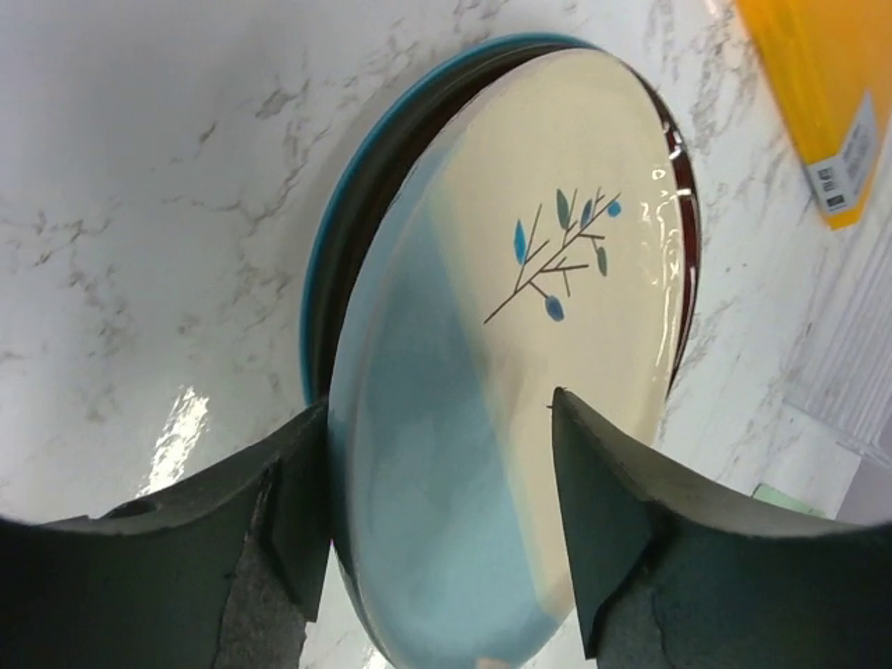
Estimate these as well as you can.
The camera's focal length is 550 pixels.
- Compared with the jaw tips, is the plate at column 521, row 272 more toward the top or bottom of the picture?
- Top
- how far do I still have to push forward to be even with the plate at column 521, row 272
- 1.7 inches
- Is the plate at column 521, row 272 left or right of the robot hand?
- Right
